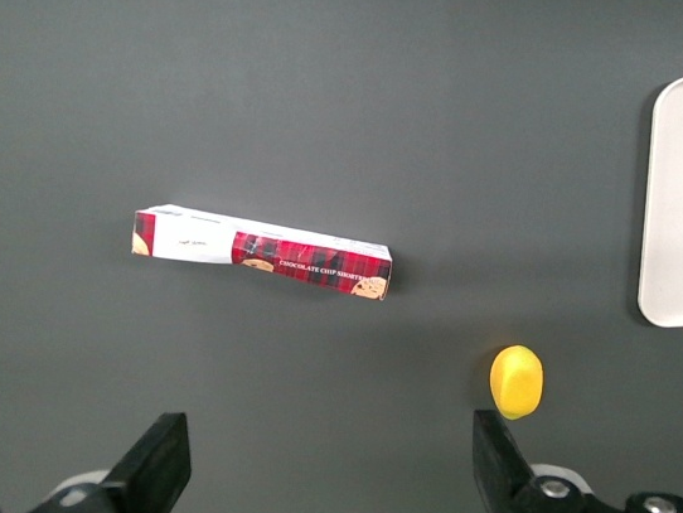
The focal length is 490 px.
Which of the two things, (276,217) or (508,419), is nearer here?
(276,217)

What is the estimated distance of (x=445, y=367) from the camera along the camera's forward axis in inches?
21.74

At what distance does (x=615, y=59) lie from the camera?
481mm

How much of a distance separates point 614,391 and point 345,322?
323mm

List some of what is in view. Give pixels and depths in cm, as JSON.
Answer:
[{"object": "red cookie box", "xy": [262, 253], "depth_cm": 44.1}]

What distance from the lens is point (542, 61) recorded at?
0.484 meters

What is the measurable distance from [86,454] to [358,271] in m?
0.410

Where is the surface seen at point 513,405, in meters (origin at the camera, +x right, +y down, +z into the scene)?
(0.186, 0.160, 0.518)

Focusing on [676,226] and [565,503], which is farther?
[676,226]

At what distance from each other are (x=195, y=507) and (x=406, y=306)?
0.355m

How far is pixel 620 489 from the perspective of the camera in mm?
577

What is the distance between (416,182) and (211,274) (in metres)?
0.243

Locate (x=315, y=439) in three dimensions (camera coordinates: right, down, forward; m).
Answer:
(-0.030, 0.214, 0.574)

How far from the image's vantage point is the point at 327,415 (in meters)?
0.568

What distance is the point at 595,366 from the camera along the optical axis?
0.547 m

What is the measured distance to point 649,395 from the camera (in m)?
0.552

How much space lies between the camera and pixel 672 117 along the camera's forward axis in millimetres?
487

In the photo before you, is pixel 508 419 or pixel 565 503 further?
pixel 508 419
